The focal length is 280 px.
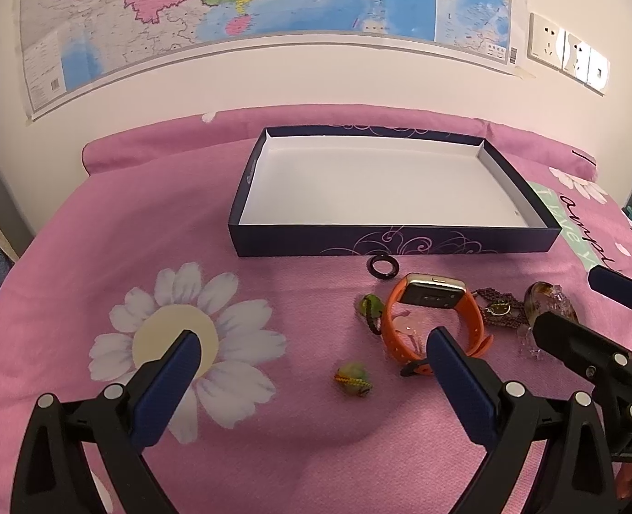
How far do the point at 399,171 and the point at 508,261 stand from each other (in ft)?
0.502

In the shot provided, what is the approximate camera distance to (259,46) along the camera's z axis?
11.92 inches

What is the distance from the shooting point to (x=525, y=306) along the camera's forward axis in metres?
0.164

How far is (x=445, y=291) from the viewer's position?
0.163 metres

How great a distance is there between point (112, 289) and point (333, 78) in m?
0.371

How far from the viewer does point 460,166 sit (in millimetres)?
309

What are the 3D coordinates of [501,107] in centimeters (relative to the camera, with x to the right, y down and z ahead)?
(31.0, -24.5, 34.4)

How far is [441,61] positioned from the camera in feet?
1.012

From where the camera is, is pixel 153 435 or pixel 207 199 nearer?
pixel 153 435

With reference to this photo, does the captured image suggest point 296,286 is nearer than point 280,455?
No

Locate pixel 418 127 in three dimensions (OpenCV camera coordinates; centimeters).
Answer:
(15.0, -18.8, 36.1)

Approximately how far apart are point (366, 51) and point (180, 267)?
35.6cm

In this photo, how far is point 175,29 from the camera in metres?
0.267

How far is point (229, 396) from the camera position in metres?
0.136

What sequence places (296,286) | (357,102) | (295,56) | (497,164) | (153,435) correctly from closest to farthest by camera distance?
(153,435) < (296,286) < (497,164) < (295,56) < (357,102)

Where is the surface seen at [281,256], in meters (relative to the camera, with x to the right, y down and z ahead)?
(-0.025, -0.001, 0.210)

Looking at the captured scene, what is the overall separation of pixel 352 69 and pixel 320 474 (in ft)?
1.418

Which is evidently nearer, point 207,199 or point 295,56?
point 207,199

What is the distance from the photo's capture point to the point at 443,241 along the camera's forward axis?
20.0 cm

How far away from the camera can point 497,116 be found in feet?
1.169

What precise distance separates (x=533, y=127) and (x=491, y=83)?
0.130 meters

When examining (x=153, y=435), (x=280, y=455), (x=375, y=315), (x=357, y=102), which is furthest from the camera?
(x=357, y=102)

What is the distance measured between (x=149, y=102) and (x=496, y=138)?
1.852 ft
